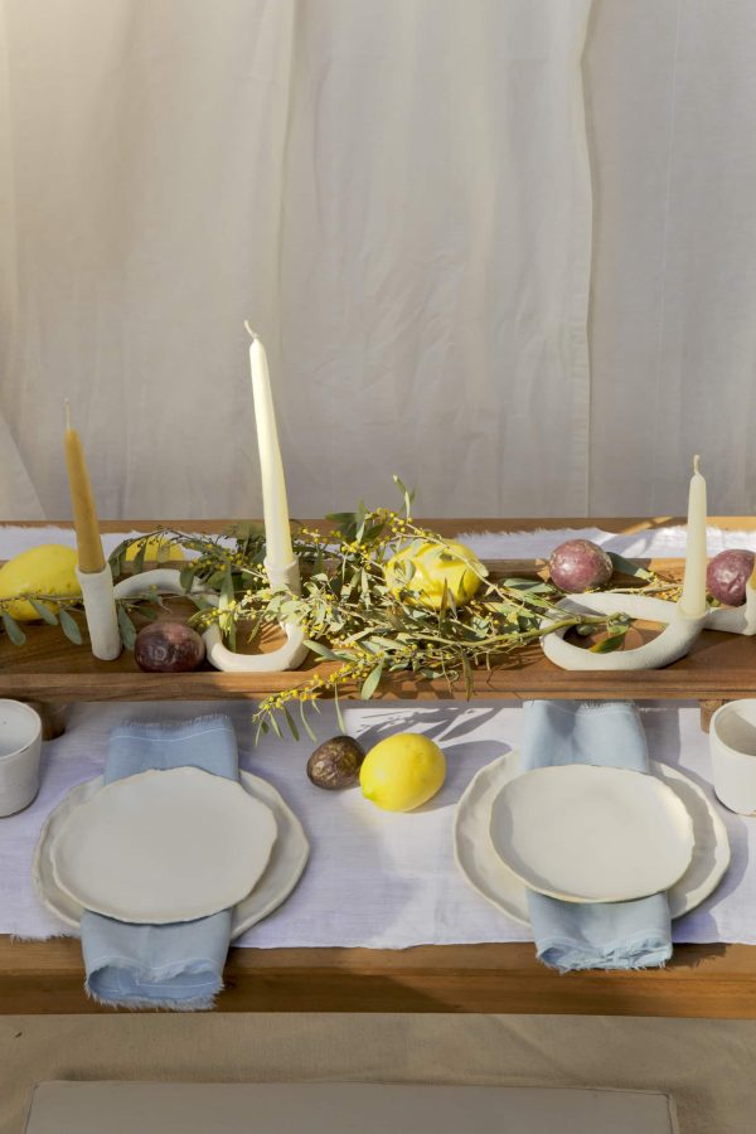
longest dimension the yellow lemon located at (434, 572) Approximately 10 centimeters
Before I do anything, I need to know how wide the yellow lemon located at (434, 572) is. Approximately 7 centimeters
Distance of the blue linen napkin located at (178, 944) from the lens? Approximately 155 centimeters
What's the physical length of the scalloped edge plate located at (514, 891)? Approximately 26 centimeters
how long the white ceramic dinner plate located at (243, 910) in real life Approximately 25 centimeters
I'm curious how wide the blue linen napkin located at (178, 944) is. Approximately 13 centimeters
